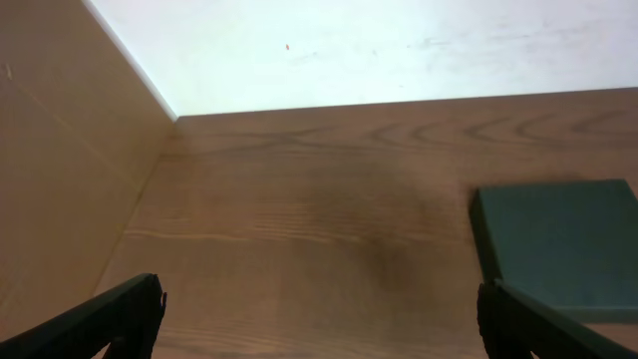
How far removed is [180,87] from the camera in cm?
78.2

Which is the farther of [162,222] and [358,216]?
[162,222]

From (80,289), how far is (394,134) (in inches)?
26.52

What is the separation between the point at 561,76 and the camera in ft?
2.123

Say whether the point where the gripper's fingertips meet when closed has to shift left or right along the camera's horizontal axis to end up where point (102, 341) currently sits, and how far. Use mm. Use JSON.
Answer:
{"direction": "left", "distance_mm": 47}

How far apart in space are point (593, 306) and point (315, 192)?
1.457ft

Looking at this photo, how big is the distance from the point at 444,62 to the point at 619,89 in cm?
36.4

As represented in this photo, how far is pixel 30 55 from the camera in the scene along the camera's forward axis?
51.2cm

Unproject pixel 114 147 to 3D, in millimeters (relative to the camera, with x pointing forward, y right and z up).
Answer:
(665, -429, 68)

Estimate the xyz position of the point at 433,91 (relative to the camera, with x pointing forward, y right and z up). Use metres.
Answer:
(0.711, 0.247, 0.195)

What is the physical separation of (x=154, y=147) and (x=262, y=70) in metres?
0.327

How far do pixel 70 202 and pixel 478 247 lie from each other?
70.2cm

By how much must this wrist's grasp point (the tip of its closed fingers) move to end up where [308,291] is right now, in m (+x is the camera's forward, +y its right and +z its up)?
(0.441, -0.020, -0.151)

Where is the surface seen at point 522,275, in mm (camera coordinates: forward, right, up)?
(411, 258, -123)

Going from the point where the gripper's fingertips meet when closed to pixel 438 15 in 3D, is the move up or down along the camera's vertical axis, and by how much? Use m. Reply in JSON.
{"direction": "up", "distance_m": 0.327}

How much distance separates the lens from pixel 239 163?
729mm

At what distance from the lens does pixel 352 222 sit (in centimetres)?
59.2

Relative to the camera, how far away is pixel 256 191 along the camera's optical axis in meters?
0.674

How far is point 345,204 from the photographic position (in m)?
0.617

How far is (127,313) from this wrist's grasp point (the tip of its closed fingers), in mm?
49

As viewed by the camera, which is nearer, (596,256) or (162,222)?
(596,256)

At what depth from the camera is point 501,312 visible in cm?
8.3

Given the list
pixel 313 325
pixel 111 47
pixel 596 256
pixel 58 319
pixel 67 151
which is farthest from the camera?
pixel 111 47

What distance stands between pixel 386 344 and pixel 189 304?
337 millimetres

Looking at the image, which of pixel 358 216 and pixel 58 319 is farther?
pixel 358 216

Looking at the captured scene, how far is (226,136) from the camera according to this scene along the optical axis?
787 millimetres

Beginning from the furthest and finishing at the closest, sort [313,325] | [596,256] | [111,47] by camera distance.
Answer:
[111,47], [313,325], [596,256]
